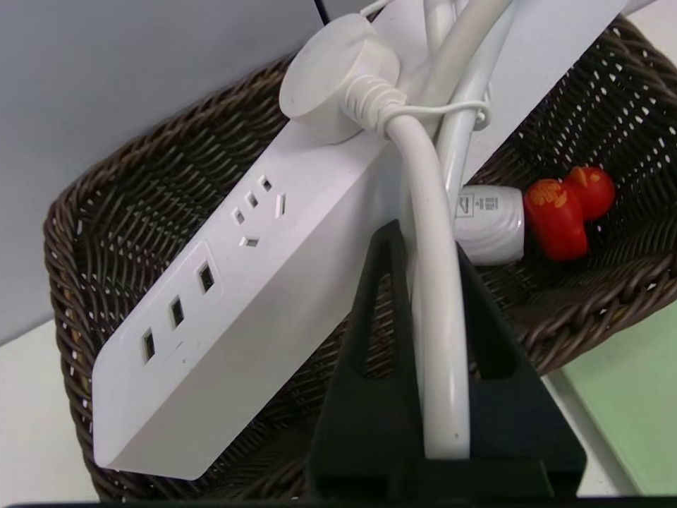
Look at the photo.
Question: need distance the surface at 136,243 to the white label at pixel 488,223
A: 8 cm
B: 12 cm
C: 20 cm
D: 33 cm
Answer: C: 20 cm

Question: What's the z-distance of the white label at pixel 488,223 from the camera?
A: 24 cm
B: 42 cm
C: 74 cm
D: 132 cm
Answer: A: 24 cm

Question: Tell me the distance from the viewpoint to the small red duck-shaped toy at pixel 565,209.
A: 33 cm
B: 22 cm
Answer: B: 22 cm

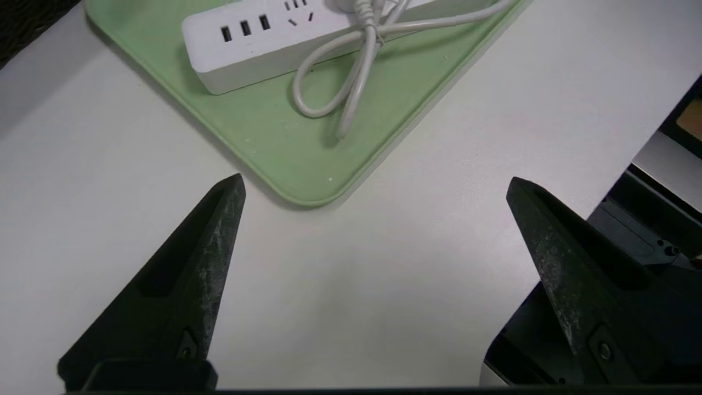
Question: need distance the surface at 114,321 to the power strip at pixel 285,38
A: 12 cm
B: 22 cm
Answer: B: 22 cm

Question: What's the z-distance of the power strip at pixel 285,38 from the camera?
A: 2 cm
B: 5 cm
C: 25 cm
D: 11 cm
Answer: C: 25 cm

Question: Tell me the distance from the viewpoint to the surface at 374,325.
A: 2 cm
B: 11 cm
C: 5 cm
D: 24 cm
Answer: D: 24 cm

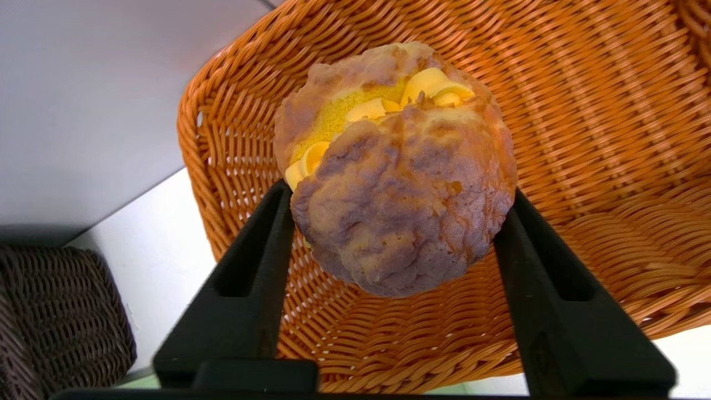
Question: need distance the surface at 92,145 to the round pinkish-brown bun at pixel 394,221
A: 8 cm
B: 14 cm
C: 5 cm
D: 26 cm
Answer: D: 26 cm

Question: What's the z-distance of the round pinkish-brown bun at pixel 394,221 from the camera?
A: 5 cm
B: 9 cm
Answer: B: 9 cm

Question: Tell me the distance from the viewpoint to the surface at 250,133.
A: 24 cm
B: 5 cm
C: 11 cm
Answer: A: 24 cm

